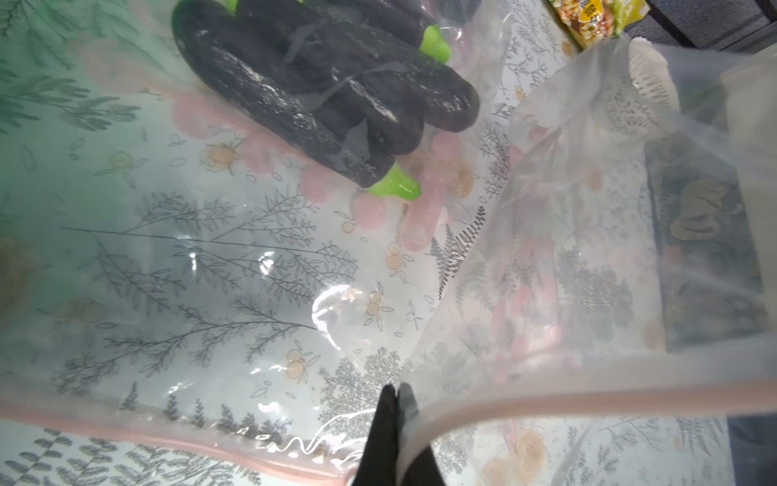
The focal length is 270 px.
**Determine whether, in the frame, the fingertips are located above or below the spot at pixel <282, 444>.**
Above.

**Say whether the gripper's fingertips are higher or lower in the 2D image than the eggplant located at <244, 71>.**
Lower.

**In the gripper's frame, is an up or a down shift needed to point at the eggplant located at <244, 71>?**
Up.

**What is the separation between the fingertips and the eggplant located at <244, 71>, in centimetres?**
16.7 centimetres.

